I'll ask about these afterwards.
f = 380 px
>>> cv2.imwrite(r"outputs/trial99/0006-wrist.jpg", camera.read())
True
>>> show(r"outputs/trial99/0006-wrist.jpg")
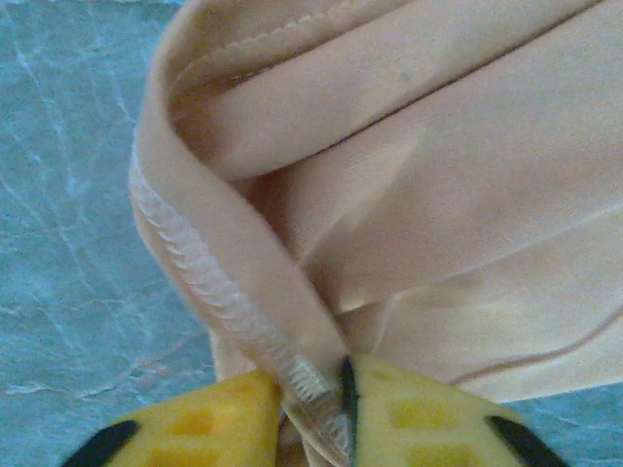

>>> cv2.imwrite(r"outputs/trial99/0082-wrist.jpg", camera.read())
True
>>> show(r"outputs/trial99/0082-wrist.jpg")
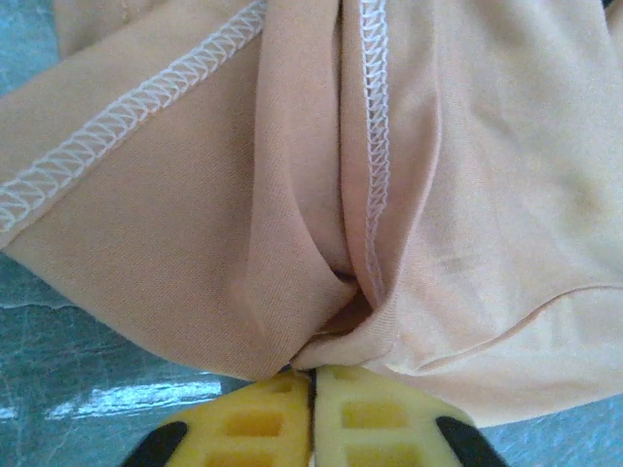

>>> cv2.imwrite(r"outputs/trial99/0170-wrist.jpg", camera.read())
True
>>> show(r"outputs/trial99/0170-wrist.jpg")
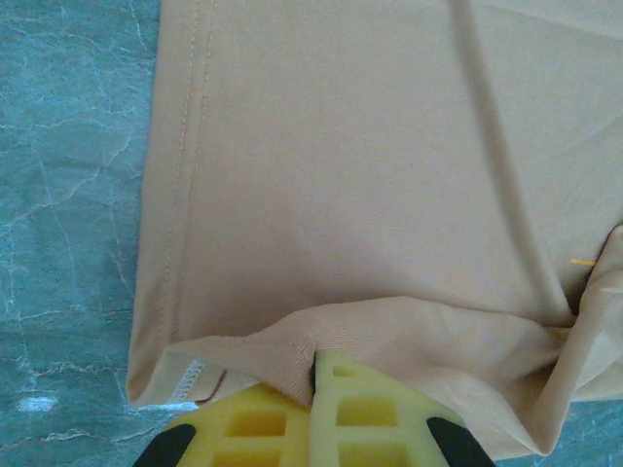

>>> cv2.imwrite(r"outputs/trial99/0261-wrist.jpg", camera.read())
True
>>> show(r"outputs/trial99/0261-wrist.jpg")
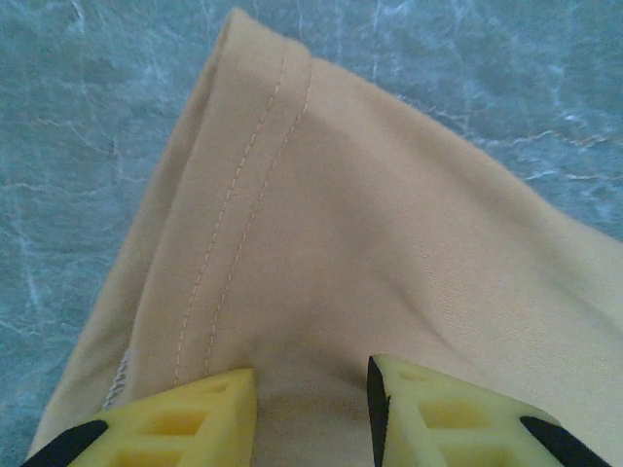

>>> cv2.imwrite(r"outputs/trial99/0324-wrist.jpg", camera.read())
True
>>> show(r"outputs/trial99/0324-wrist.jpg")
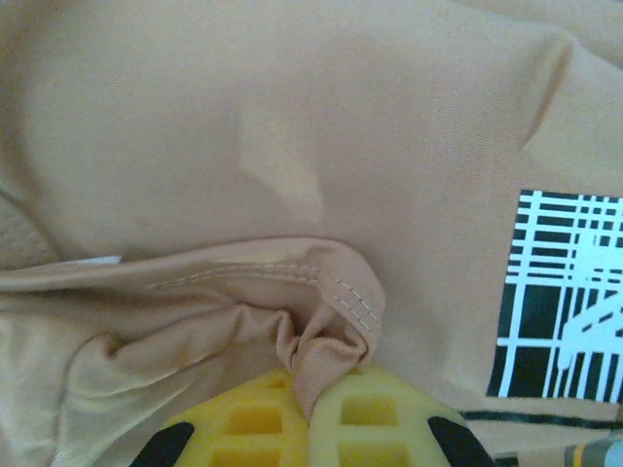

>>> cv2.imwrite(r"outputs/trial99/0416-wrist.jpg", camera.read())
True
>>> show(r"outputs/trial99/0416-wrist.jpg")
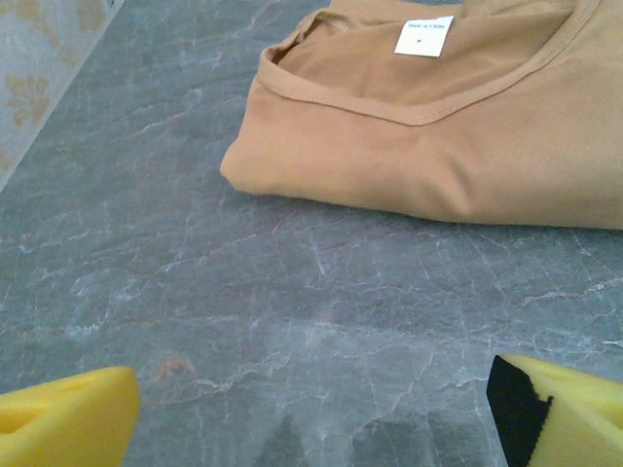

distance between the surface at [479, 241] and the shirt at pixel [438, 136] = 6 centimetres
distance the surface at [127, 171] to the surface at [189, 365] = 14 centimetres
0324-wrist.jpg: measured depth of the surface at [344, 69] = 8 centimetres
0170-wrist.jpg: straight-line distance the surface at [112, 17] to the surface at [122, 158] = 5 centimetres
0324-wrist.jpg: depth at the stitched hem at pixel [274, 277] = 9 centimetres
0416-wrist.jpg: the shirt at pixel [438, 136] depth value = 19 centimetres
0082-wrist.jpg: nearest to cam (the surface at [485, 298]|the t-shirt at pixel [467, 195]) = The t-shirt at pixel [467, 195]
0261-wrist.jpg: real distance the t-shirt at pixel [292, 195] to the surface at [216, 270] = 2 centimetres
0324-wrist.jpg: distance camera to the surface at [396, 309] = 9 centimetres
